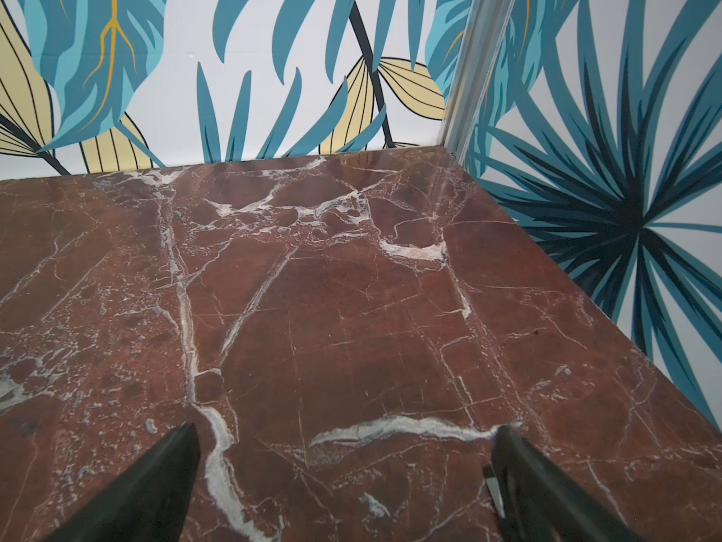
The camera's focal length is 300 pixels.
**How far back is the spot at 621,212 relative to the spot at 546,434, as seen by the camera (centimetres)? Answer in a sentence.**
Taking the spot at 546,434 as the reference, the spot at 621,212 is farther away by 9.6 cm.

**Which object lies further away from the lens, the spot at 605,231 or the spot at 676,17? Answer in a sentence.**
Between the spot at 605,231 and the spot at 676,17, the one lying at greater depth is the spot at 605,231.

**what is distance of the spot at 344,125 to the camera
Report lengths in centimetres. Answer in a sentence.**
Along the camera's viewing axis, the spot at 344,125 is 43.1 cm out.

